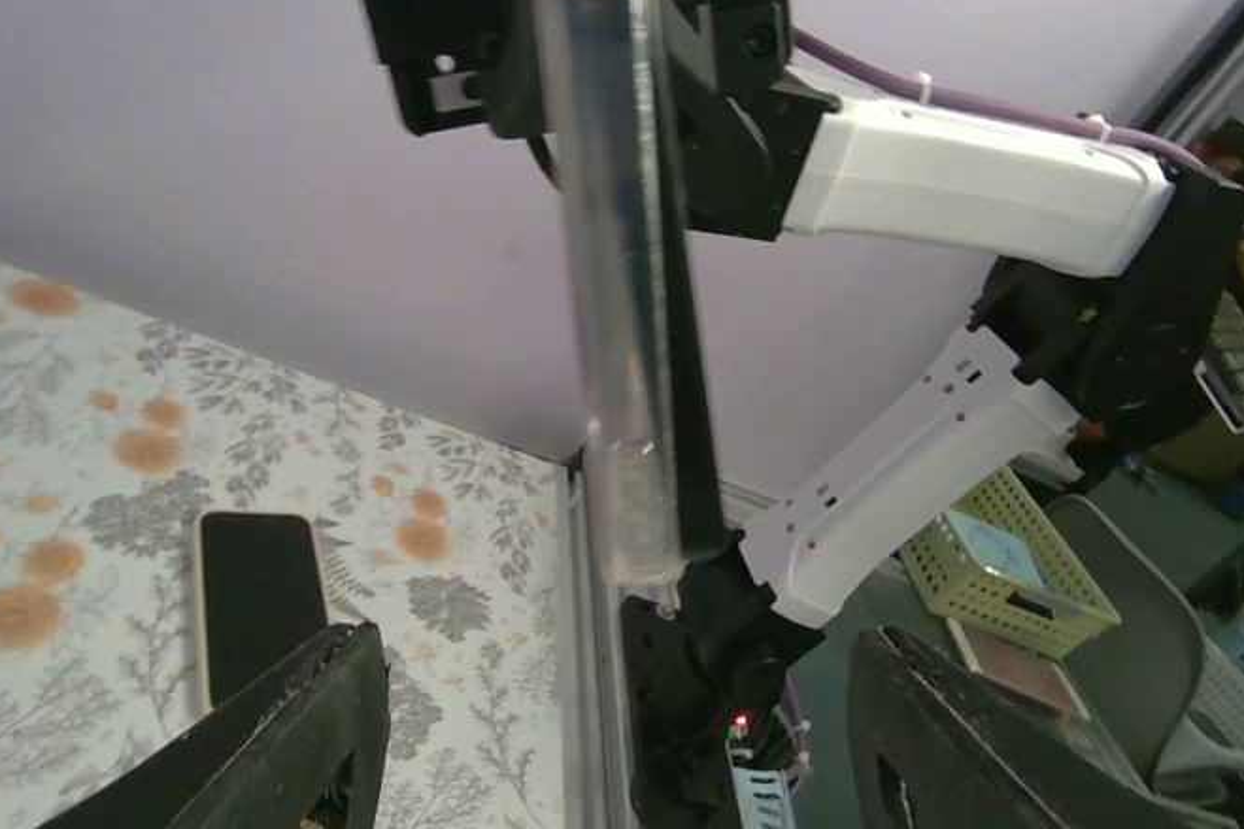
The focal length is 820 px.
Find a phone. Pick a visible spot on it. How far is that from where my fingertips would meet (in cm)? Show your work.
Where the fingertips would meet: at (621, 669), depth: about 9.5 cm
Phone: at (259, 582), depth: about 49.3 cm
Forward = object depth - fingertip depth = 49.3 - 9.5 = 39.8 cm
Right of the fingertips: about -21.2 cm
Down from the fingertips: about 9.2 cm
Straight-line distance = sqrt(forward^2 + right^2 + down^2) = sqrt(39.8^2 + (-21.2)^2 + 9.2^2) = 46.0 cm
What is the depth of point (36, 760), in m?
0.375
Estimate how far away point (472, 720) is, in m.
0.502
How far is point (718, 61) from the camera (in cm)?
19.7
